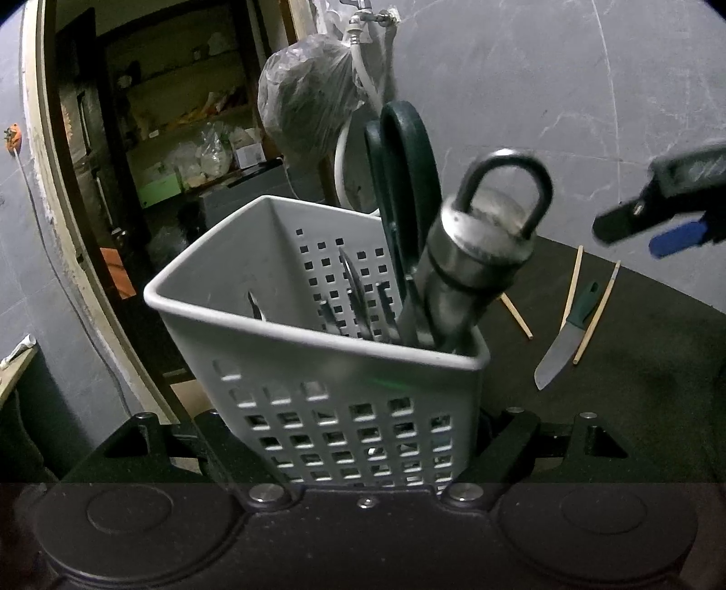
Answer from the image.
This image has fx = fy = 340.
Is the camera closer to the grey perforated utensil basket @ column 317, row 363 than to the open doorway @ column 159, row 136? (yes/no)
yes
what depth is the plastic bag @ column 313, row 105 at
In mm, please. Leave out the unit.
559
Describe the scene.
A pale perforated basket holding metal utensils and dark-handled scissors fills the middle of the view, just in front of a black gripper. Behind it, a knife and some thin wooden sticks lie on a dark surface beside a grey wall. On the left, a doorway opens onto cluttered shelves.
From this vantage point, how far off is the spot at pixel column 638, row 275 (mm)? Leave out the unit.
340
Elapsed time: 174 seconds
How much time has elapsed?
174 seconds have elapsed.
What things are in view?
Utensil basket, scissors, knife, wooden sticks, plastic bags, tap, doorway
Any idea how far the grey perforated utensil basket @ column 317, row 363 is from the plastic bag @ column 313, row 105 (mm)? Leave out the unit.
637
